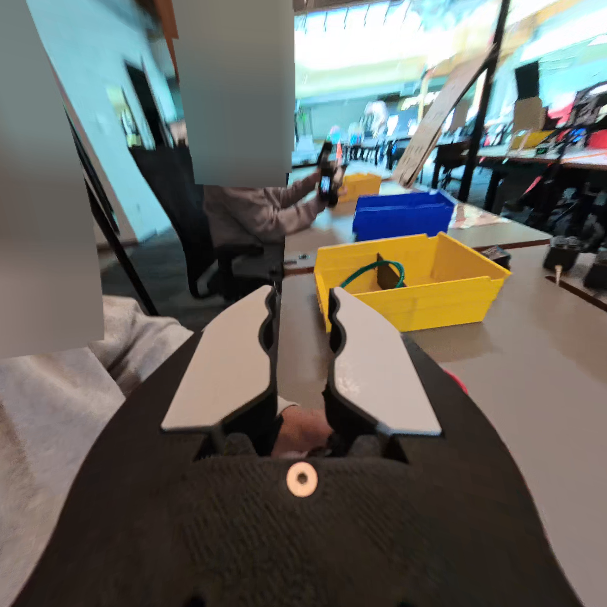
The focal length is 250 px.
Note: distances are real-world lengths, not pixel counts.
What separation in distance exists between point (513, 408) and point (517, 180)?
10.301 feet

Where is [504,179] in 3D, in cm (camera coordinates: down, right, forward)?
(-131.2, 212.2, 268.5)

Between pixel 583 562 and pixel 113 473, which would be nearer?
pixel 113 473

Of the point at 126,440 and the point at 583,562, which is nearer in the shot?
the point at 126,440

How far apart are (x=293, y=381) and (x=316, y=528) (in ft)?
1.20

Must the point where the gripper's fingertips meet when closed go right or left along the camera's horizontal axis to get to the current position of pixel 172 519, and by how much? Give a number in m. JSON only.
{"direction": "left", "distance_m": 0.023}

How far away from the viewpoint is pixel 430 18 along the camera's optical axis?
4.49 m

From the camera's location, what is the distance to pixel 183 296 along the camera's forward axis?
7.271 ft

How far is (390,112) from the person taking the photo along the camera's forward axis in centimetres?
494.6

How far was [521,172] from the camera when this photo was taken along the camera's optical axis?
2.03 m

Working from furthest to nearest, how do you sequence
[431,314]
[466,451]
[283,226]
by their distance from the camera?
[283,226], [431,314], [466,451]

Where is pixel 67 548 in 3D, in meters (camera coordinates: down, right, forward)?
(0.043, -0.041, 0.044)

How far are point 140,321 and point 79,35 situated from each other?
16.107ft

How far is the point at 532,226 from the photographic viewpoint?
2.25 m

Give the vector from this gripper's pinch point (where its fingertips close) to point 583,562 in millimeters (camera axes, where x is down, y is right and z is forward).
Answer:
(221, 231, 65)

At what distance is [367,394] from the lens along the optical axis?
0.239 ft

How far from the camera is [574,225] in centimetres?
198.7

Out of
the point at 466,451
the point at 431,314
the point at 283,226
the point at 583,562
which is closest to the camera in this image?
the point at 466,451

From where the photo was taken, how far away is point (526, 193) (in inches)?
94.93

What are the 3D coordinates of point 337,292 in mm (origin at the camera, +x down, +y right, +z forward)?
(-5, 16, 121)

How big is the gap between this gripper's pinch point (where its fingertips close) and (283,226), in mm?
868

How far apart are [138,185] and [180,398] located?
4847 mm

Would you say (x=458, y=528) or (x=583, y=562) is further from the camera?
(x=583, y=562)

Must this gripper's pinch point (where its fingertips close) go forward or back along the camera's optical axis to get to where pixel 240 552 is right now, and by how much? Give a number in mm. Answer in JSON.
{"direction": "back", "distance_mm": 104}

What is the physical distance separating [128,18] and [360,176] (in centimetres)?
540.2

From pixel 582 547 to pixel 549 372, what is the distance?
0.696 ft

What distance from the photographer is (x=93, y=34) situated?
10.853ft
